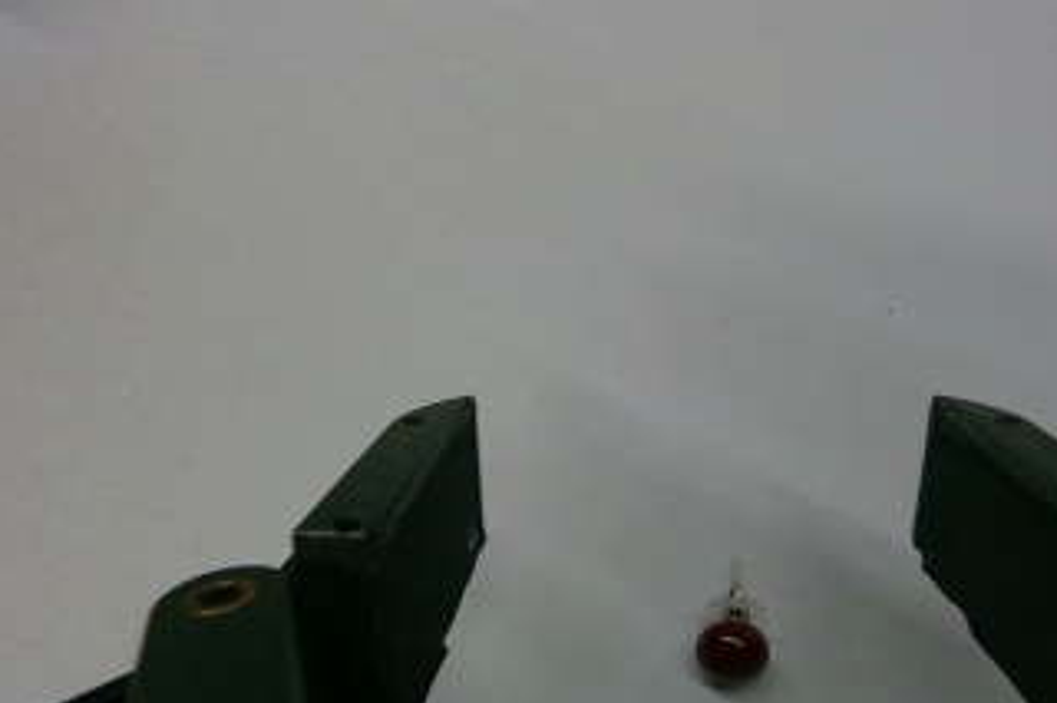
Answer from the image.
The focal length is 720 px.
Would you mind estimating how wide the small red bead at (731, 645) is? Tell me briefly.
About 0.4 inches, judging by the image.
